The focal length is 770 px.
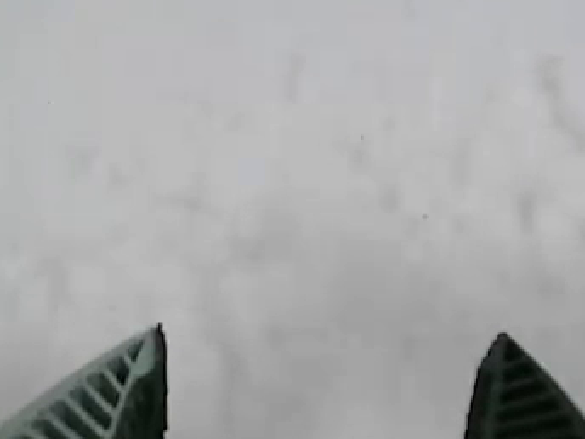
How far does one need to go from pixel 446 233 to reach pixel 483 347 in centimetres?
3.1

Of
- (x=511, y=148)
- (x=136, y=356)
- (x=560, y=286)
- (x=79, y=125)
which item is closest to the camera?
(x=136, y=356)

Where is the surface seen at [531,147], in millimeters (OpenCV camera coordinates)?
(62, -19, 209)

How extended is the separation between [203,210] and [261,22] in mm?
71

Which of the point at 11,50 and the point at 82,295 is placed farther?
the point at 11,50

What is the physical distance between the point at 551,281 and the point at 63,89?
0.15 m

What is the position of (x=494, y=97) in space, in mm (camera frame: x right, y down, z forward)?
(55, -34, 219)

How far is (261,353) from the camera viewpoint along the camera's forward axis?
0.618 ft

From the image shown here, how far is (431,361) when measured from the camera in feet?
0.60

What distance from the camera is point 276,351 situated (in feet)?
0.62

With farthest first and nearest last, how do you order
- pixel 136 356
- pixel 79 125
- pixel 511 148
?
pixel 79 125 → pixel 511 148 → pixel 136 356

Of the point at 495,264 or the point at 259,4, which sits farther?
the point at 259,4

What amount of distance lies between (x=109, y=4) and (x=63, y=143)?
0.06m

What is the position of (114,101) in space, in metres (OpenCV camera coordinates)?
(-0.055, -0.037, 0.235)

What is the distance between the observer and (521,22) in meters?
0.23

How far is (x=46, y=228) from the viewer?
0.21 metres

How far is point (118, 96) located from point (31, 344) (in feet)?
0.27

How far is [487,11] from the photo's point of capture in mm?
236

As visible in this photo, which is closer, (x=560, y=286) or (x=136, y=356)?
(x=136, y=356)

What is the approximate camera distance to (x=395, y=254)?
0.20 meters

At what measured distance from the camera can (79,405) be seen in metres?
0.10

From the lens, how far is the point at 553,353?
0.594ft

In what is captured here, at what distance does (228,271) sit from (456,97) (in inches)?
3.18
